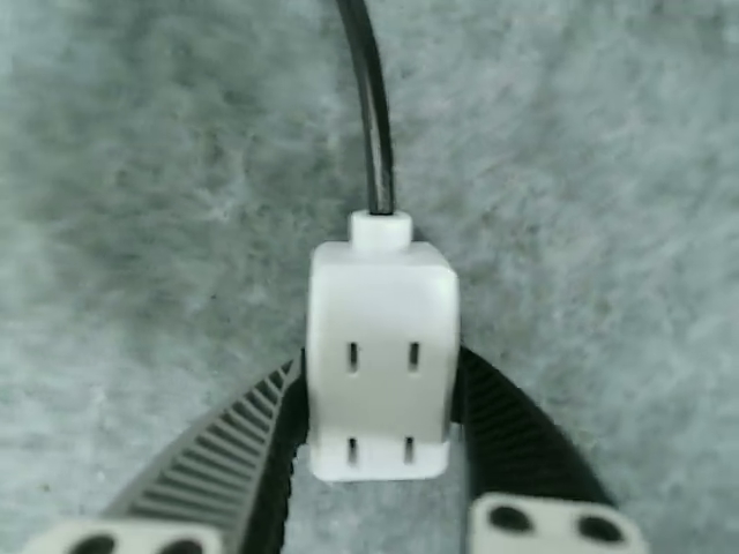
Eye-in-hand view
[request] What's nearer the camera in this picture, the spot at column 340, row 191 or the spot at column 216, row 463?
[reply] The spot at column 216, row 463.
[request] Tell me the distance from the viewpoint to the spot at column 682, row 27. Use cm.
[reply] 10.3 centimeters.
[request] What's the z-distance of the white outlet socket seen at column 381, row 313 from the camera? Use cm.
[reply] 10.7 centimeters.
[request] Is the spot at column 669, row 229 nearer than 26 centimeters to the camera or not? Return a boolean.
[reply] True
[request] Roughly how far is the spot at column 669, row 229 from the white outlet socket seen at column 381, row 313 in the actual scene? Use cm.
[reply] 7.1 centimeters.
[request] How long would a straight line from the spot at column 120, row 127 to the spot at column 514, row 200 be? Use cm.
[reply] 8.7 centimeters.
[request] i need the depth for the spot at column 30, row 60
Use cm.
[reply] 10.7 centimeters.
